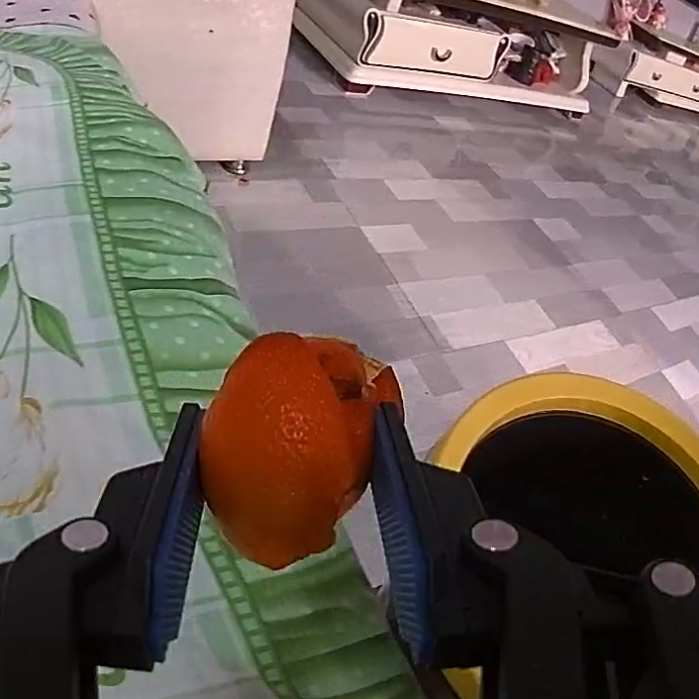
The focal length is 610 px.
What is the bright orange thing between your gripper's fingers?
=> An orange peel
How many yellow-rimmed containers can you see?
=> There is one yellow-rimmed container.
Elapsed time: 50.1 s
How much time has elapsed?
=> 50.1 s have elapsed.
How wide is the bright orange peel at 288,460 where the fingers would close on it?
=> roughly 3.1 centimeters
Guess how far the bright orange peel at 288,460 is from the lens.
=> roughly 9.6 centimeters
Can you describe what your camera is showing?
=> My gripper is holding a piece of orange peel beside a bed with a green ruffled cover, with a yellow-rimmed bin on the right and a grey patterned floor and white furniture behind.
